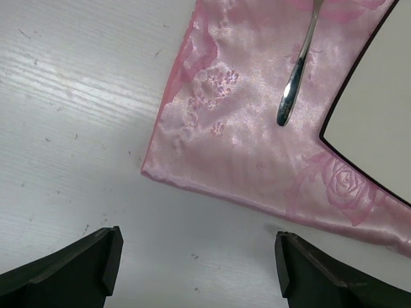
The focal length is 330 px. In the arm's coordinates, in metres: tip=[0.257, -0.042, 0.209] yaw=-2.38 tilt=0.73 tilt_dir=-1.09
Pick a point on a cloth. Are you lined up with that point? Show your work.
Cloth: at (226, 139)
Spot straight below the gripper: (159, 182)
Gap right in the picture ~ 0.070 m
Gap up in the picture ~ 0.043 m
Picture right, in the arm's axes = (cos(yaw), sin(yaw)) = (cos(-2.38), sin(-2.38)) = (-0.724, -0.690)
Picture up, in the arm's axes = (-sin(yaw), cos(yaw)) = (0.690, -0.724)
Move = gap right * picture right + gap up * picture up = 0.070 * (-0.724, -0.690) + 0.043 * (0.690, -0.724) = (-0.021, -0.079) m
Goal = tip + move = (0.257, -0.042) + (-0.021, -0.079) = (0.236, -0.121) m
Length of the move = sqrt((-0.021)**2 + (-0.079)**2) = 0.082 m
Lined up (within 0.02 m)? 0.082 >= 0.02, so no
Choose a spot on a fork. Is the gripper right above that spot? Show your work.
Fork: at (298, 67)
Spot straight below the gripper: (159, 182)
Gap right in the picture ~ 0.144 m
Gap up in the picture ~ 0.117 m
Picture right, in the arm's axes = (cos(yaw), sin(yaw)) = (cos(-2.38), sin(-2.38)) = (-0.724, -0.690)
Picture up, in the arm's axes = (-sin(yaw), cos(yaw)) = (0.690, -0.724)
Move = gap right * picture right + gap up * picture up = 0.144 * (-0.724, -0.690) + 0.117 * (0.690, -0.724) = (-0.024, -0.184) m
Goal = tip + move = (0.257, -0.042) + (-0.024, -0.184) = (0.233, -0.226) m
Length of the move = sqrt((-0.024)**2 + (-0.184)**2) = 0.186 m
Lined up (within 0.02 m)? 0.186 >= 0.02, so no
